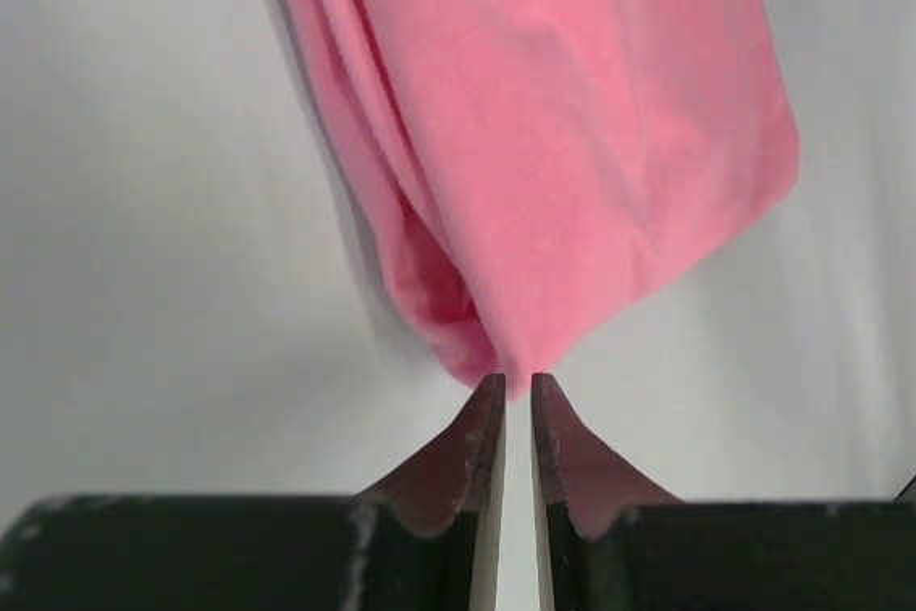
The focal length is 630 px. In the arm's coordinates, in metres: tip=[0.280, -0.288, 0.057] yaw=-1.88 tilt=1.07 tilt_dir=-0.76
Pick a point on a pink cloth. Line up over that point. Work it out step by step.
Pink cloth: pixel (558, 117)
Spot straight below the gripper: (417, 379)
Error right in the picture ≈ 0.022 m
Error up in the picture ≈ 0.071 m
Picture right, in the arm's axes = (cos(yaw), sin(yaw)) = (cos(-1.88), sin(-1.88)) = (-0.304, -0.953)
Picture up, in the arm's axes = (-sin(yaw), cos(yaw)) = (0.953, -0.304)
Move = error right * picture right + error up * picture up = 0.022 * (-0.304, -0.953) + 0.071 * (0.953, -0.304) = (0.061, -0.043) m
Goal = tip + move = (0.280, -0.288) + (0.061, -0.043) = (0.341, -0.331) m
Distance to move = sqrt(0.061^2 + (-0.043)^2) = 0.075 m
Lined up before moving (within 0.02 m)? 0.075 >= 0.02, so no
